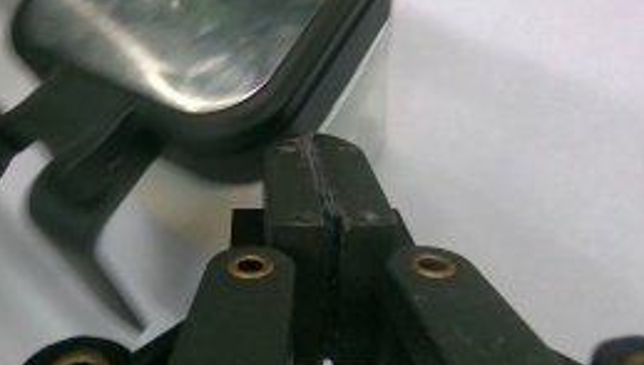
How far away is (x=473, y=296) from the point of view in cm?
6.6

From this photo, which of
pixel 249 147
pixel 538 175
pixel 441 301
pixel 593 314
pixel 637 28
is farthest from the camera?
pixel 637 28

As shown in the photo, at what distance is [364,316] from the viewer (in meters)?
0.078

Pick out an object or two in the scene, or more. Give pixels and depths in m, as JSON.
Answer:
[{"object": "black latch", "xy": [88, 182], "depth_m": 0.100}]

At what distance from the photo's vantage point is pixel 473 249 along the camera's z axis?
17.2 centimetres

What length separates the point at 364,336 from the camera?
7.9 centimetres

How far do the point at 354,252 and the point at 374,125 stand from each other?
0.108 m

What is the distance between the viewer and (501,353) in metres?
0.057

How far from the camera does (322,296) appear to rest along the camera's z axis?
0.252 ft

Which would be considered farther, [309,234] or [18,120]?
[18,120]

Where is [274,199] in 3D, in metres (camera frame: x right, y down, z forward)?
(-0.007, 0.002, 0.080)

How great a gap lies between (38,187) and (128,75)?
2.9 centimetres

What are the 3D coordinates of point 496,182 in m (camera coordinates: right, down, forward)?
(0.056, 0.000, 0.182)

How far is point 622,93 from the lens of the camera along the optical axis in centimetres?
19.4

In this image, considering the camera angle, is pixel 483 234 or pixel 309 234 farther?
pixel 483 234

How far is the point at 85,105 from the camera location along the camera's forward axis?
0.106 metres

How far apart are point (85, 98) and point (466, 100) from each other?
13.6 centimetres

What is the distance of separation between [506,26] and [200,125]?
0.499 feet
